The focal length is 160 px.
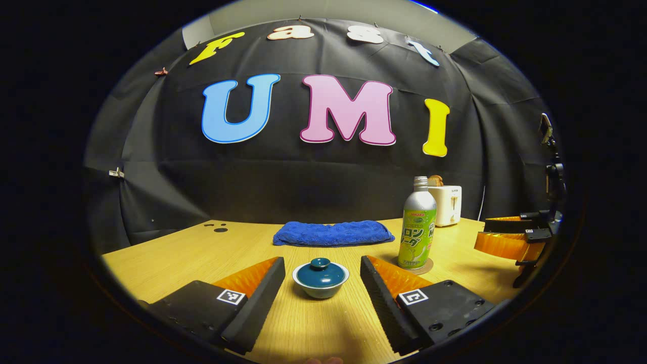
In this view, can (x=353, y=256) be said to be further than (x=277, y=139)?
No

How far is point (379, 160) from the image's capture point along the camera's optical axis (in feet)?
1.853

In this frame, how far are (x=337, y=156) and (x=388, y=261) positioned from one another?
1.354 ft

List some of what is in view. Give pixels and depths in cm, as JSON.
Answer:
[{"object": "teal teacup", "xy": [320, 278], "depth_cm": 17.9}]

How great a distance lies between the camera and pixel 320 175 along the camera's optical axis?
22.28 inches

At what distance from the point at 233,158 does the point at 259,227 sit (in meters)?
0.311

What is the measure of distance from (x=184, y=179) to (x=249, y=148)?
35.4cm

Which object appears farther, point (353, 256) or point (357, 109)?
point (357, 109)

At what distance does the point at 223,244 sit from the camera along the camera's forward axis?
36.6cm

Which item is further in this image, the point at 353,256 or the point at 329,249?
the point at 329,249

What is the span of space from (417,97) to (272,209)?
0.826 meters

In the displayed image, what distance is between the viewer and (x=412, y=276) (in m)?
0.092

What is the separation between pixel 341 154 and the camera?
555 millimetres

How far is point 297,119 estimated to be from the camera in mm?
523

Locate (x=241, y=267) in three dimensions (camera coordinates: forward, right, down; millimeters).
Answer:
(266, -165, 183)

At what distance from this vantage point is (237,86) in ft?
1.545

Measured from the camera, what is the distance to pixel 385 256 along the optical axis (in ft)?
1.044

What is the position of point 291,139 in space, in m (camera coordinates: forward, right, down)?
(0.536, -0.106, -0.196)
